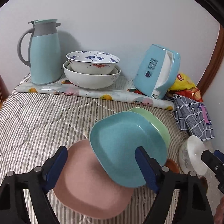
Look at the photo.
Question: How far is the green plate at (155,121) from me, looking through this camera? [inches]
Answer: 11.3 in.

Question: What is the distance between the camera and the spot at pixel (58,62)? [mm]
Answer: 315 mm.

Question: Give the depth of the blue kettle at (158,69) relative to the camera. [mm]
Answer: 318 mm.

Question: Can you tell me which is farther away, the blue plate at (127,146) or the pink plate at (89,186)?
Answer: The blue plate.

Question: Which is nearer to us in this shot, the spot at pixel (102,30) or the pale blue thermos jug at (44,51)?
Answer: The pale blue thermos jug at (44,51).

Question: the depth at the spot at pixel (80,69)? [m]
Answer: 0.278 m.

